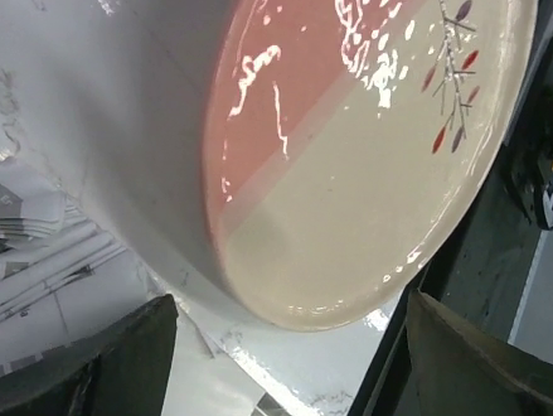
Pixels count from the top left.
**Depth to pixel [392, 4], please. [metres] Tell me briefly.**
In camera coordinates, pixel [392, 4] has a depth of 0.190 m.

**how far behind pixel [160, 397], depth-wise, is pixel [160, 281], in metres? Tell me briefly.**
Pixel [160, 281] sits deeper in the scene than pixel [160, 397], by 0.059 m.

**Which one is deeper in the image, pixel [124, 385] or pixel [69, 264]? Tell me briefly.**
Seen from the camera, of pixel [69, 264] and pixel [124, 385] the further one is pixel [69, 264].

**Find the depth of pixel [251, 192]. [metres] Tell me briefly.**
The camera sees pixel [251, 192] at a depth of 0.179 m.

**Give the depth of pixel [175, 38] relative to the camera. [metres] Tell me briefly.**
Pixel [175, 38] appears at a camera distance of 0.201 m.

